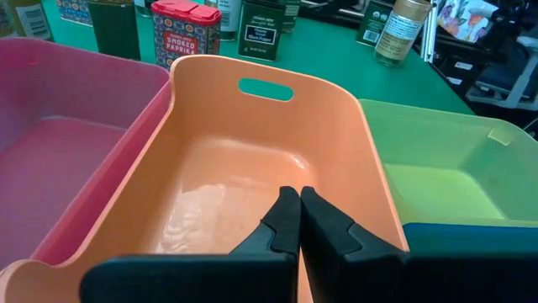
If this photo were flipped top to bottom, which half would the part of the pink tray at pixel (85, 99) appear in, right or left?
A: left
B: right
A

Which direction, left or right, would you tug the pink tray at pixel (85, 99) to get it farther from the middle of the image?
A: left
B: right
A

